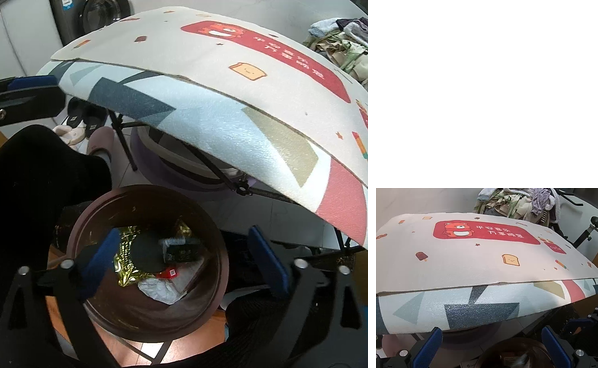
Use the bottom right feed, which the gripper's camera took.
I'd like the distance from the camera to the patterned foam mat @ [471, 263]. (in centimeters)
24.8
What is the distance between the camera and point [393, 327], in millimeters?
129
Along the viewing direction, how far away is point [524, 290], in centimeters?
22.1
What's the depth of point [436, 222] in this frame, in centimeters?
40.7
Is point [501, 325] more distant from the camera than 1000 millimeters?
nope
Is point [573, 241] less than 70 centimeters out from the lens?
nope
